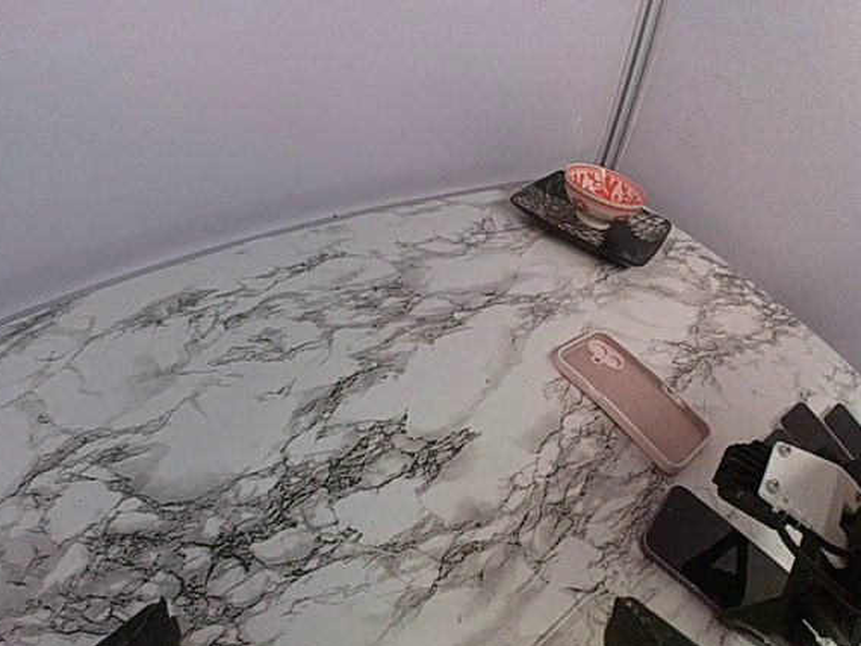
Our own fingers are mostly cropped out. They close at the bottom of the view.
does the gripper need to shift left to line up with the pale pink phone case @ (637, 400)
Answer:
no
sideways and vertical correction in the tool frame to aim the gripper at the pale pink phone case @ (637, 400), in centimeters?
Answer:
right by 22.0 cm, then down by 10.7 cm
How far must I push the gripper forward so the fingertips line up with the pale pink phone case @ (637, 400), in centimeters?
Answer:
~30.5 cm
